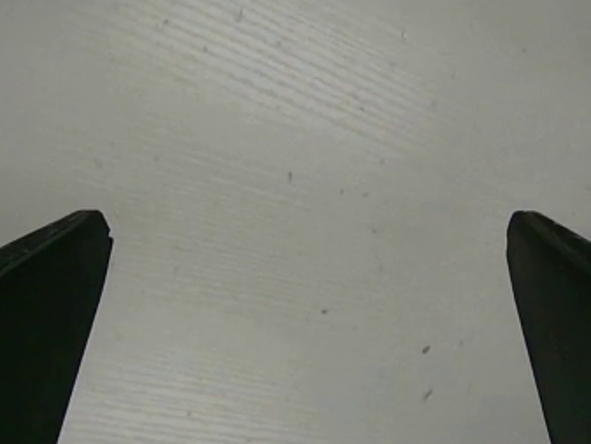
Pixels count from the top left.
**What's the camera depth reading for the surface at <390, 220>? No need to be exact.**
Somewhere near 358 mm.

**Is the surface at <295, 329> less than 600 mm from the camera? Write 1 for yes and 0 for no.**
1

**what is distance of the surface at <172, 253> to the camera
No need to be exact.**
Maybe 317 mm.

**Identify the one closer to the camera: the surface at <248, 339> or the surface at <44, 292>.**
The surface at <44, 292>.

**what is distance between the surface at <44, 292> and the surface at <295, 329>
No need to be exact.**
236 mm

